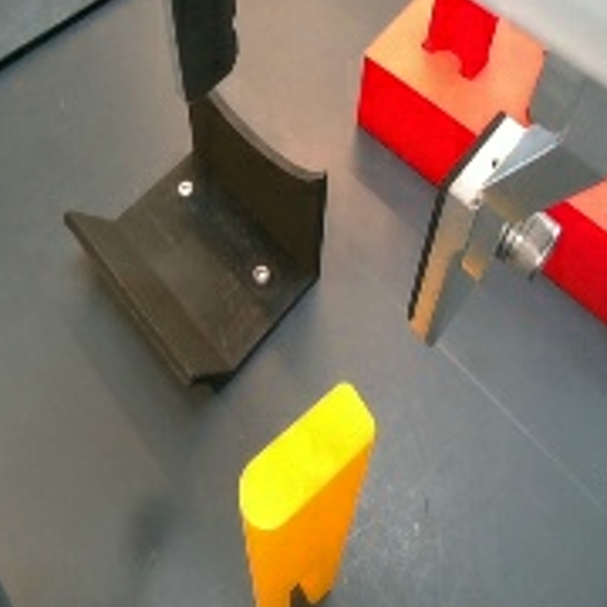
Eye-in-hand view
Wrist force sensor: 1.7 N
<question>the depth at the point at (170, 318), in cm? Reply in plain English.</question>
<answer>About 30.1 cm from the camera.</answer>
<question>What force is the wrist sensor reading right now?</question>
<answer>1.7 N</answer>
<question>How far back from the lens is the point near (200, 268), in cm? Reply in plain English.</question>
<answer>Maybe 33.7 cm.</answer>
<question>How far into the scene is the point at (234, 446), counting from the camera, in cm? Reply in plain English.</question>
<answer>Roughly 29.7 cm.</answer>
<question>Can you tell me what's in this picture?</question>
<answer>A black angled holder sits on a dark grey surface, with a yellow piece in front, a metal bracket with a bolt, and red blocks in the corner.</answer>
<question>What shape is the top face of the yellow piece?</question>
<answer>A rectangle with rounded corners</answer>
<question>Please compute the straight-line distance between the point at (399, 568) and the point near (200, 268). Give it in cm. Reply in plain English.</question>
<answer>Roughly 17.7 cm in a straight line.</answer>
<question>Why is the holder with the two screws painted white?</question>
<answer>It isn't white; it's black.</answer>
